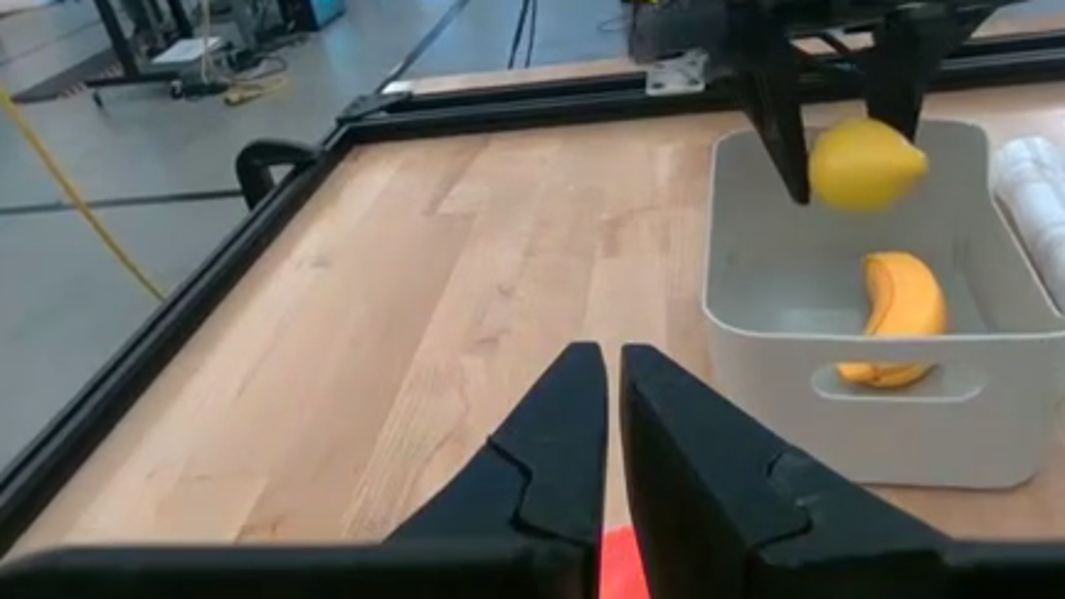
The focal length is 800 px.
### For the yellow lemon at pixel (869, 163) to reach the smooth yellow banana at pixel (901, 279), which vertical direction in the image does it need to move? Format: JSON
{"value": "down"}

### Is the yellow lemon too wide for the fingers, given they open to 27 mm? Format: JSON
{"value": true}

